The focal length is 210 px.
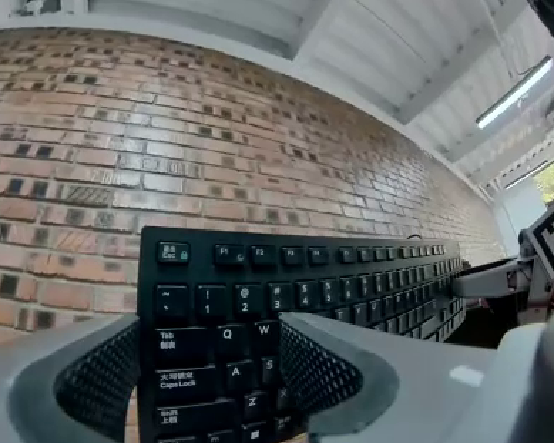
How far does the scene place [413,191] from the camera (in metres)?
1.44

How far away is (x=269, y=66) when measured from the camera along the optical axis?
1.15m

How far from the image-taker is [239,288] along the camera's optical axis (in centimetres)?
9.7

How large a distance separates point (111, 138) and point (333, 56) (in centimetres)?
185.4

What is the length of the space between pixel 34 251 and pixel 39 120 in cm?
42.4

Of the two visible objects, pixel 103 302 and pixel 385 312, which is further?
pixel 103 302

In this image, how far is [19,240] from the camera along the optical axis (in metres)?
0.25

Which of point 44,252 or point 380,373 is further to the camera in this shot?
point 44,252

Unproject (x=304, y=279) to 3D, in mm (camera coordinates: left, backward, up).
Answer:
(-15, -116, -31)

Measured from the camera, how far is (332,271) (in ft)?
0.42

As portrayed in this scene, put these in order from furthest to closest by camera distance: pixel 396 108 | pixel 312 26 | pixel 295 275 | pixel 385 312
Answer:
pixel 396 108 → pixel 312 26 → pixel 385 312 → pixel 295 275

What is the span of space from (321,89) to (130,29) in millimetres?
1227

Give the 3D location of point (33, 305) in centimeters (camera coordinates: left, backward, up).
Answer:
(46.7, -23.9, -18.4)

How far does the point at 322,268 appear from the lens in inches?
4.87

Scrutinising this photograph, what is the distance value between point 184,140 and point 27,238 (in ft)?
1.69

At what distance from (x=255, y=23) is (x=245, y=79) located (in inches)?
28.98

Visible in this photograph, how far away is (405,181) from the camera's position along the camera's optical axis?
1420 millimetres

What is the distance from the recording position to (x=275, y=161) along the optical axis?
0.78 meters

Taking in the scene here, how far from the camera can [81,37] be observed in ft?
1.72

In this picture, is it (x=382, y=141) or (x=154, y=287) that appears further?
(x=382, y=141)

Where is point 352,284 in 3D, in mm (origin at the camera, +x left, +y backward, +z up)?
(-47, -132, -38)

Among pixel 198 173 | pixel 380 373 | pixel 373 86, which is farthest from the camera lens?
pixel 373 86

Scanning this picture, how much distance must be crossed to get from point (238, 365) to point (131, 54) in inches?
44.21
